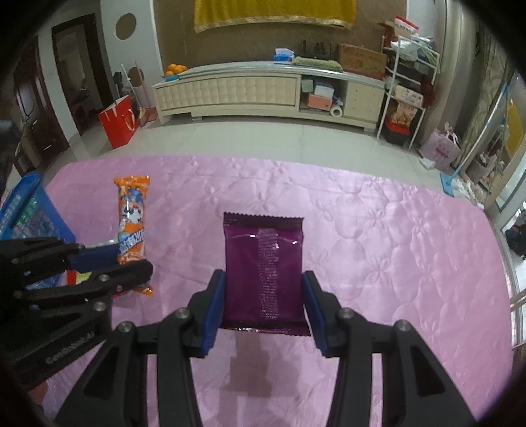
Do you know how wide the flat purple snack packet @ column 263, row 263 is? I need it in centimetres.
It measures about 4.6 cm.
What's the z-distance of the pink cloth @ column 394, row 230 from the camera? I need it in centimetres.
I'd estimate 22.3 cm.
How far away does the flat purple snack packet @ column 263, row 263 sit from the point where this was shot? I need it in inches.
Depth: 4.7 in.
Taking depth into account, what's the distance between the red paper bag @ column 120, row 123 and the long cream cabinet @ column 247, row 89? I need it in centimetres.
approx 102.3 cm
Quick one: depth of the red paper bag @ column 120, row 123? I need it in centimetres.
Approximately 114.3 cm.
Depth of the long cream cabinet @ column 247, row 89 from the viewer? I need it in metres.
Somewhere near 1.138 m.
